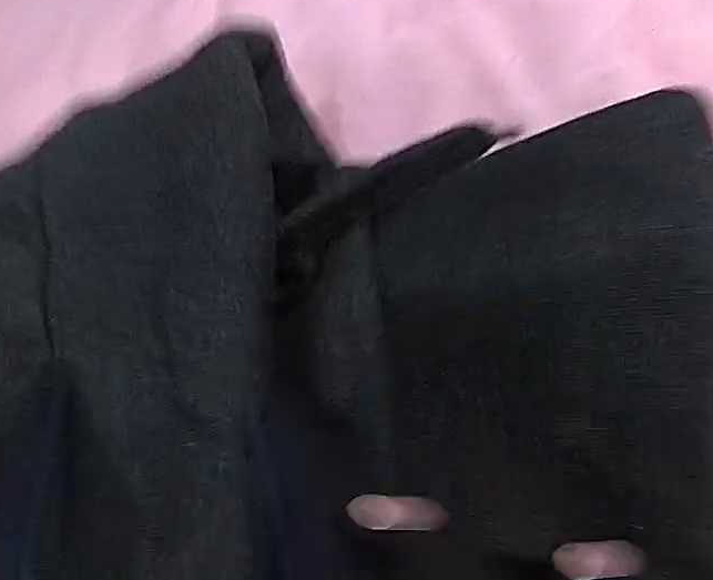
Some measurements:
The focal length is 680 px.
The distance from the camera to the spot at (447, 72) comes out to 22.3 cm.
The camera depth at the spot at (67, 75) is 28.2 cm.
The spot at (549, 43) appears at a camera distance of 21.8 cm.
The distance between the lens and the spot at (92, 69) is 27.9 cm.
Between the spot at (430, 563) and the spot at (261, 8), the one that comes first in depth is the spot at (430, 563).
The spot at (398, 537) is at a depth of 8.6 cm.
